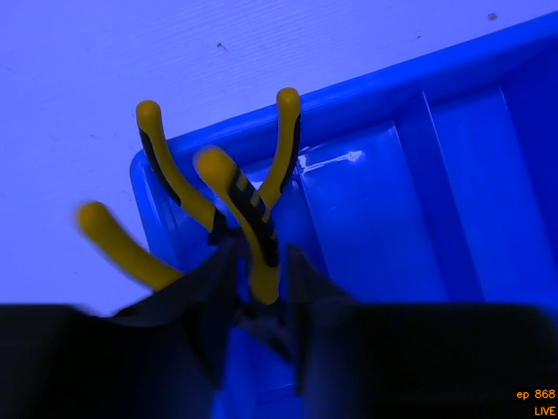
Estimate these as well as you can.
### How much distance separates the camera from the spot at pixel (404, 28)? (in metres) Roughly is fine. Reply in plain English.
I'd say 0.25 meters.

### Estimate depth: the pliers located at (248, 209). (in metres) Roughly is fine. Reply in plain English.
It's roughly 0.13 meters from the lens.

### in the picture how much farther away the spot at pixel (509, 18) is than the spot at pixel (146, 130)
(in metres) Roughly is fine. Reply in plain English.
It's 0.09 meters deeper.

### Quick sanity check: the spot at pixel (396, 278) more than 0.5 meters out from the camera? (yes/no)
No

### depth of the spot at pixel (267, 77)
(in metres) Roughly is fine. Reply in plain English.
That's 0.26 meters.

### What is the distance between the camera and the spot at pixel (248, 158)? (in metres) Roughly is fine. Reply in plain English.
It's about 0.24 meters away.

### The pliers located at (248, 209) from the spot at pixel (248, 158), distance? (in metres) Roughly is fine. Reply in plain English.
Roughly 0.12 meters.

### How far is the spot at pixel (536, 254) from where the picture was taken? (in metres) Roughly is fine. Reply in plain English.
The spot at pixel (536, 254) sits about 0.25 meters away.

